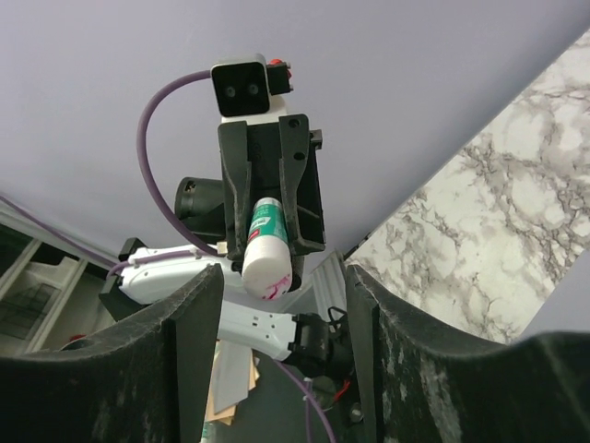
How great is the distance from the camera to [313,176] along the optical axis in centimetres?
26.0

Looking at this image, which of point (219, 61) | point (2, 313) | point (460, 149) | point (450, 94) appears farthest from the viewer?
point (2, 313)

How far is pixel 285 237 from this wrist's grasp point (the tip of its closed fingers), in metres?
0.023

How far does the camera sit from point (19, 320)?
216.2cm

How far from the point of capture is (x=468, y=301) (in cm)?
53.4

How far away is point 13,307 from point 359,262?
2.372 m

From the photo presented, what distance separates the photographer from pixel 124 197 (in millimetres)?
732

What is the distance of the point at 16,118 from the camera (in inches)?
24.48

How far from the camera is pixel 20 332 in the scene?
2.122m

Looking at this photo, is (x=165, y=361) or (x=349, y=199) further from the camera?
(x=349, y=199)

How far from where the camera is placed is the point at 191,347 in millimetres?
104

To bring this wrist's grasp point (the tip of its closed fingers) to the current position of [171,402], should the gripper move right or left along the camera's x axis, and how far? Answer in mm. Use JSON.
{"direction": "left", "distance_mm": 26}

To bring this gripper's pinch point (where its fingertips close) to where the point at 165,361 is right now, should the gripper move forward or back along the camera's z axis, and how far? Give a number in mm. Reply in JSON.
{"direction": "back", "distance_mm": 64}

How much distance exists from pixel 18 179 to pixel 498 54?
0.935 metres

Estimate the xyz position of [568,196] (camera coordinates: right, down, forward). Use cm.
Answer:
(37.3, -3.9, 49.2)

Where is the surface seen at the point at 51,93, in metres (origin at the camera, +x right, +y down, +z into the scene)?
(-0.419, -0.221, 0.606)

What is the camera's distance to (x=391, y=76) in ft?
2.172

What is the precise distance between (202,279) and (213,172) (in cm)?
62.1

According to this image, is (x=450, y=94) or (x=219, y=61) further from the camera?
(x=450, y=94)

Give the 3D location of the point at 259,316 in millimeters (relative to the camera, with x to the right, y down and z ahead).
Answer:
(-60, 144, 565)

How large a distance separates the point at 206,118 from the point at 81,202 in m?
0.317

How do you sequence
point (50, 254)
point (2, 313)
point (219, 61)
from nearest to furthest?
point (219, 61)
point (2, 313)
point (50, 254)

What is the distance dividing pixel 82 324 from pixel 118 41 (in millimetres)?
2515

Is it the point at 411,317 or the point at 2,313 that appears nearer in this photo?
the point at 411,317

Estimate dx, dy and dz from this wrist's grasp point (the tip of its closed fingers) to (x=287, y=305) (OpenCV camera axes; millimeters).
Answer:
(-22, 191, 783)

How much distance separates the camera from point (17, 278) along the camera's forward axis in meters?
2.193

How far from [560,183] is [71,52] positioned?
30.48 inches
